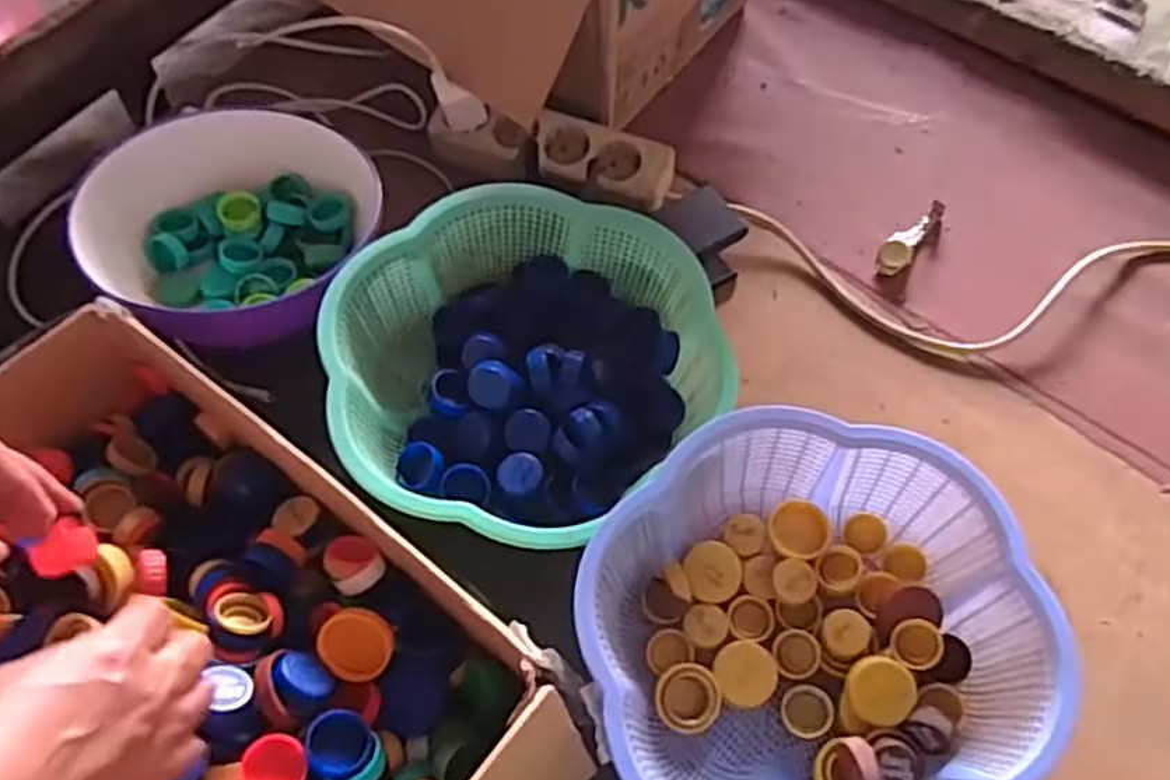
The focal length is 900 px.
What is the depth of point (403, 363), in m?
0.56
